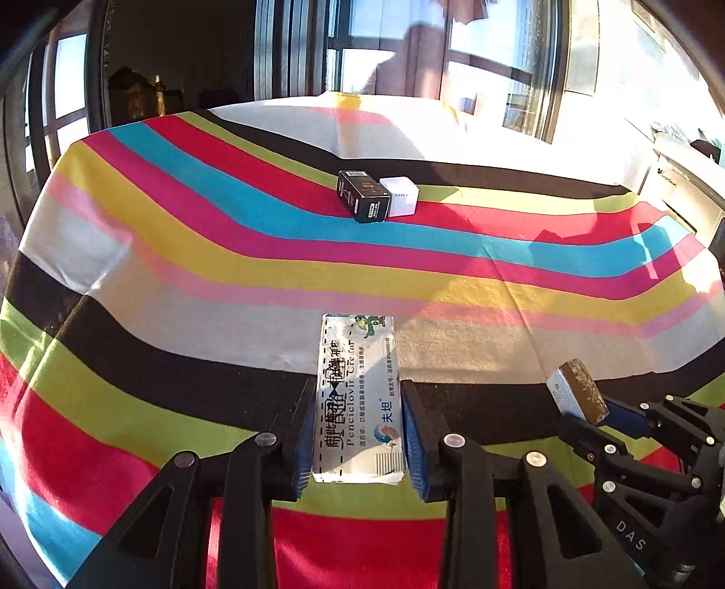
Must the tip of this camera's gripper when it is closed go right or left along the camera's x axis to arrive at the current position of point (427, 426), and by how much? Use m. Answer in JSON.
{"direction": "right", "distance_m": 0.023}

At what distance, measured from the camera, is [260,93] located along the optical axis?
0.417 m

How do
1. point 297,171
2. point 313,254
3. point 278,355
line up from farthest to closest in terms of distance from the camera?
point 297,171 → point 313,254 → point 278,355

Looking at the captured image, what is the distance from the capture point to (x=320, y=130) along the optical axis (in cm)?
36.3

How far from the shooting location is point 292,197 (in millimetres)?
335

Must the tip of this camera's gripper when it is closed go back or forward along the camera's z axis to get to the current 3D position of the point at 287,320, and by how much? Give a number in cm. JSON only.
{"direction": "forward", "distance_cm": 7.8}

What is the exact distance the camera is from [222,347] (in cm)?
18.5

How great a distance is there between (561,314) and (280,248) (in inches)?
11.92

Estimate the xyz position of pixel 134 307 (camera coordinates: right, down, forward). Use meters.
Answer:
(-0.174, -0.004, 0.167)

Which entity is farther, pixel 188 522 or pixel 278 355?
pixel 278 355

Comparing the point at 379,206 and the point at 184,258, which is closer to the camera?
the point at 184,258

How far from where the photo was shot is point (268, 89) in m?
0.408

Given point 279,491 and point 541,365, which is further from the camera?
point 541,365

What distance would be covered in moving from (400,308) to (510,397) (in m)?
0.111

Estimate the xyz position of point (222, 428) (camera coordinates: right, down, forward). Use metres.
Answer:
(-0.081, 0.068, 0.142)

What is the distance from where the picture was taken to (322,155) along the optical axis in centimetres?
38.6

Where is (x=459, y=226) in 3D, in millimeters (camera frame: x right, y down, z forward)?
(136, -116, 347)

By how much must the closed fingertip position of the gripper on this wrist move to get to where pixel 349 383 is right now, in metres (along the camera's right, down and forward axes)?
(-0.003, -0.006, -0.019)

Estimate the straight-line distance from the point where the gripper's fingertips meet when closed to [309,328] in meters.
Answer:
0.086

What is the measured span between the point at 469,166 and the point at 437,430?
0.426 meters

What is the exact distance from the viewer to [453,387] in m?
0.175

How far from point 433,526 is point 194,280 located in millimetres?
258

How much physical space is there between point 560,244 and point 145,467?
51.9cm

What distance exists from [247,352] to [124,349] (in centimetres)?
9.7

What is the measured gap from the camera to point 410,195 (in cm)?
33.5

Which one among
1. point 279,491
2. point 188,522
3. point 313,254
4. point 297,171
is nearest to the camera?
point 188,522

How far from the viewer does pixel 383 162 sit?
0.394 m
